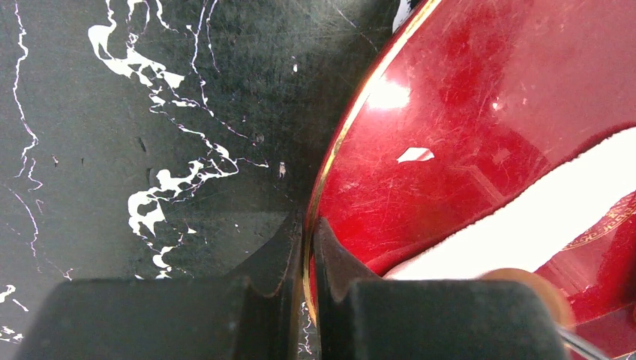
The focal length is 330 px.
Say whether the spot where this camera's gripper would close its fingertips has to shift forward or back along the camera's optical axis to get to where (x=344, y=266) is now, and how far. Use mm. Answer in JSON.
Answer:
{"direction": "back", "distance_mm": 63}

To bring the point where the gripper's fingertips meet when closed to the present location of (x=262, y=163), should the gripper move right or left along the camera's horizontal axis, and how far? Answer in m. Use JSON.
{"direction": "left", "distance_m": 0.019}

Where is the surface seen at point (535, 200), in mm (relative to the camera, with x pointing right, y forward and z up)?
(111, 160, -9)

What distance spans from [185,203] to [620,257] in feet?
0.84

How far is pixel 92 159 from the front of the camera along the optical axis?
13.1 centimetres

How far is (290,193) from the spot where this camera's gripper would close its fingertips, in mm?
15

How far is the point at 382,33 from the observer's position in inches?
4.49

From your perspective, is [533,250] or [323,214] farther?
[533,250]

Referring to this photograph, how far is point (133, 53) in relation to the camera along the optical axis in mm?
110

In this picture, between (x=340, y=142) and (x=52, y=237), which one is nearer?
(x=340, y=142)

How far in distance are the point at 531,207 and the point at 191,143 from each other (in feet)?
0.54

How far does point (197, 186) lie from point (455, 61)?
0.12m

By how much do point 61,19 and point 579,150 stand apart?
20.9cm

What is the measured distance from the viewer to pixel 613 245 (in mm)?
189

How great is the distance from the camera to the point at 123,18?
0.339 feet

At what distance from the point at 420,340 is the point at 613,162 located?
7.04 inches

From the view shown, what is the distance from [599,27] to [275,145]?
4.97 inches

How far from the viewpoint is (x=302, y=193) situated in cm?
15.2

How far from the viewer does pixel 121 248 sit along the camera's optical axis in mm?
161

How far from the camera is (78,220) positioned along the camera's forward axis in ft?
0.48

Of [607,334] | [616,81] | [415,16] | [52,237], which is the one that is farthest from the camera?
[607,334]

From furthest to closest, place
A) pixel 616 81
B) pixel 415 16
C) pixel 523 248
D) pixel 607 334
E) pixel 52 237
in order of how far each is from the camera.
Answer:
pixel 607 334 > pixel 523 248 > pixel 52 237 > pixel 616 81 > pixel 415 16

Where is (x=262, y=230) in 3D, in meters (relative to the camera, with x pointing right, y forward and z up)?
(-0.025, 0.163, -0.024)

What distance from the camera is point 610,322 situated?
234mm

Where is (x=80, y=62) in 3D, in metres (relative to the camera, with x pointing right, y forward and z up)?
(-0.079, 0.110, 0.041)

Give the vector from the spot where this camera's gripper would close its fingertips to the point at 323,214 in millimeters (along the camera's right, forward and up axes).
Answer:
(8, -1, 4)
